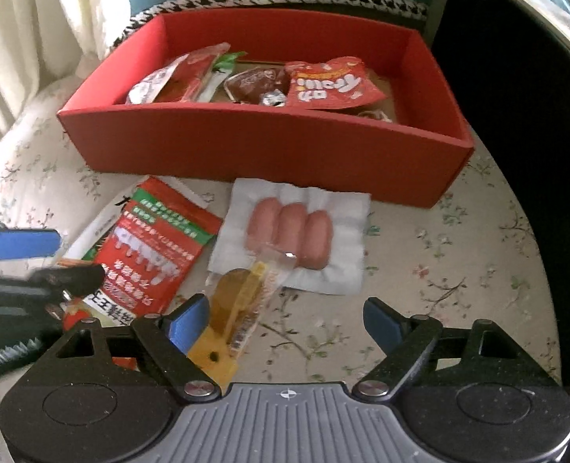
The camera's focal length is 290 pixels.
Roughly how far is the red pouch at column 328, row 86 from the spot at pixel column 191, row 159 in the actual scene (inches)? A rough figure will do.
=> 5 inches.
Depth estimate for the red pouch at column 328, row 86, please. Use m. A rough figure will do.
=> 0.21 metres.
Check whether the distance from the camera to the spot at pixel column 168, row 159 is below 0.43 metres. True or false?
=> True.
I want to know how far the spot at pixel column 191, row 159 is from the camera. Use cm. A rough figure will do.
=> 18 centimetres.
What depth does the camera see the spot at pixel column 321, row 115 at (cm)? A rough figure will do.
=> 14 centimetres.
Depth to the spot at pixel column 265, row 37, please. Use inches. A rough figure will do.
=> 10 inches.
